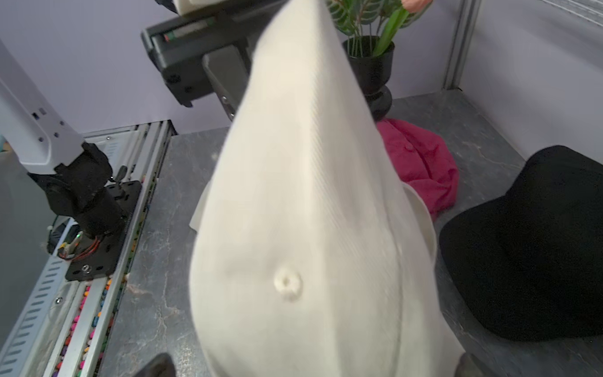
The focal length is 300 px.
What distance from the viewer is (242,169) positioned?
82 mm

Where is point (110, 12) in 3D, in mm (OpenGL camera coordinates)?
(-380, 327, -628)

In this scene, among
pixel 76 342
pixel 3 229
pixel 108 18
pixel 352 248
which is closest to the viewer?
pixel 352 248

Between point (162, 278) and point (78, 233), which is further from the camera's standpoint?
point (78, 233)

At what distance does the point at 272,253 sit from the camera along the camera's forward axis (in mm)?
75

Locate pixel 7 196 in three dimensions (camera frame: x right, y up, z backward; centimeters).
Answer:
(-60.4, -1.7, -63.6)

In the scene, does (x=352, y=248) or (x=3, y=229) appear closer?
(x=352, y=248)

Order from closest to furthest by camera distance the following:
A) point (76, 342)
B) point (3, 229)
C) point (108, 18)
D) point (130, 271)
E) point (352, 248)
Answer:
point (352, 248)
point (76, 342)
point (130, 271)
point (3, 229)
point (108, 18)

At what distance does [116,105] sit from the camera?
2.442ft

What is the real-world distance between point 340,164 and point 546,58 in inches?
24.72

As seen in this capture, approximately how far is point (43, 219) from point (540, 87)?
36.77 inches

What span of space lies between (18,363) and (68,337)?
55mm

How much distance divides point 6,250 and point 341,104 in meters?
0.702

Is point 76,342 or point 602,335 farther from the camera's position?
point 76,342

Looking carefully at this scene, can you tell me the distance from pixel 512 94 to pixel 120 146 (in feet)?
2.798

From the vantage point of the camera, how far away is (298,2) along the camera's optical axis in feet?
0.292

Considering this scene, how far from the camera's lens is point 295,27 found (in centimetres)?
8.6

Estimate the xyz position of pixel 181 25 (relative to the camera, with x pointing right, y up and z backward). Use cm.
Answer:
(-6.5, 8.2, -16.9)

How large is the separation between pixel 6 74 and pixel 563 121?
2.552 feet

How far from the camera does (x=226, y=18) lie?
0.559 feet

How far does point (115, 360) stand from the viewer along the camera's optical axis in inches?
14.99

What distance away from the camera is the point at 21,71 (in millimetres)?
378

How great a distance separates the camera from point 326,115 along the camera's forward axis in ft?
0.243
